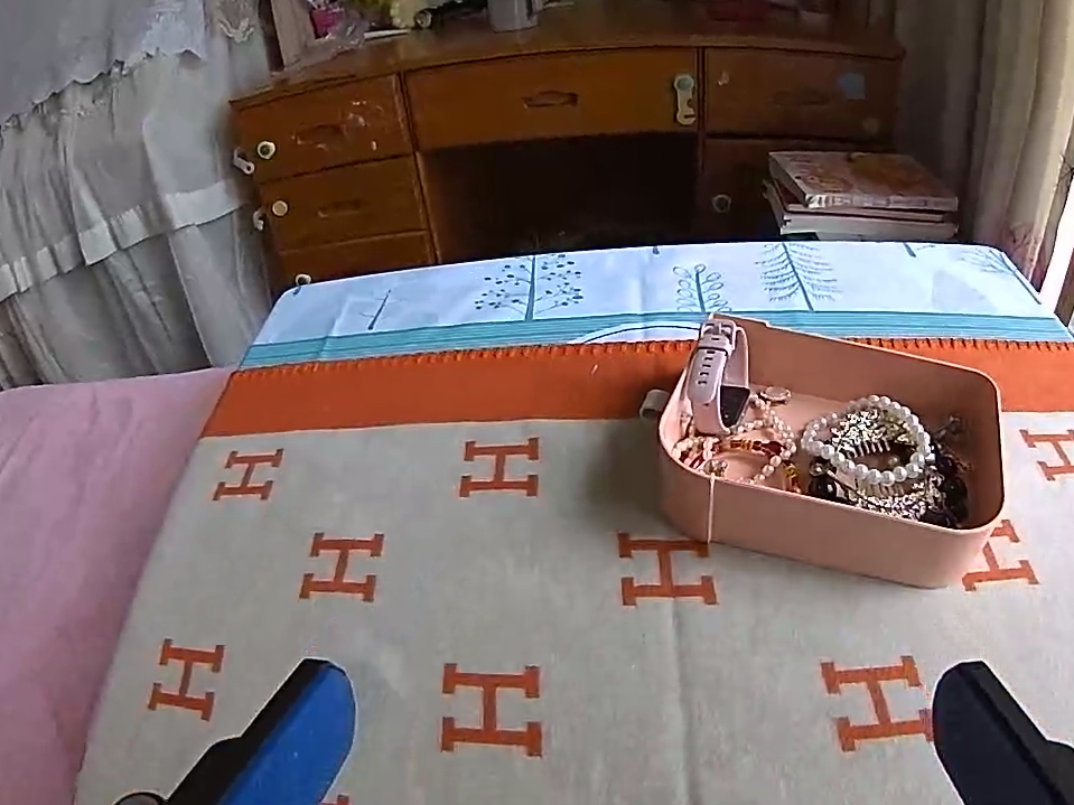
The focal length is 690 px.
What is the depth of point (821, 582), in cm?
32.8
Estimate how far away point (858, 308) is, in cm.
49.1
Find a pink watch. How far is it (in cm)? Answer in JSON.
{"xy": [717, 403], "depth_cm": 36.3}
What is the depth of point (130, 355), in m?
1.20
